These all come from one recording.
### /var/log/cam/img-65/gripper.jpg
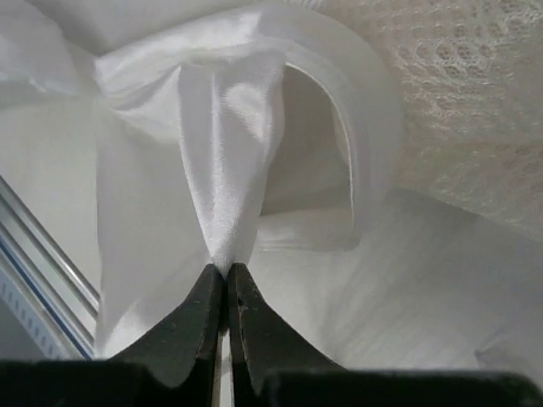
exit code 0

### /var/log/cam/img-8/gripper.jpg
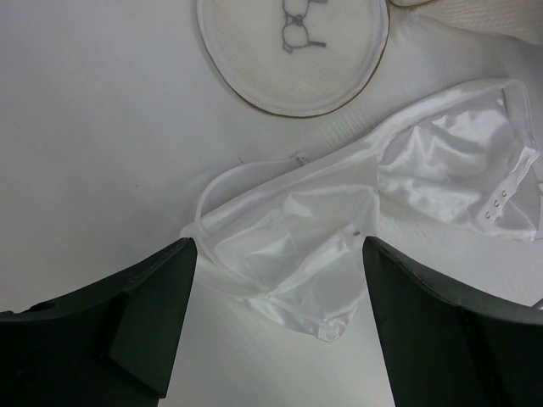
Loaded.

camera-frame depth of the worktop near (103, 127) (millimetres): 260
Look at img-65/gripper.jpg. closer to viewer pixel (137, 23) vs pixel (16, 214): pixel (137, 23)
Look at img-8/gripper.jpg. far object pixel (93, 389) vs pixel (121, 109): pixel (121, 109)
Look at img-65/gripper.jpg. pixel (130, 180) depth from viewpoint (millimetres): 248
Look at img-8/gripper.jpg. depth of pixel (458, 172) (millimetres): 276
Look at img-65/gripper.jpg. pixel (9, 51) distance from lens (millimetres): 220
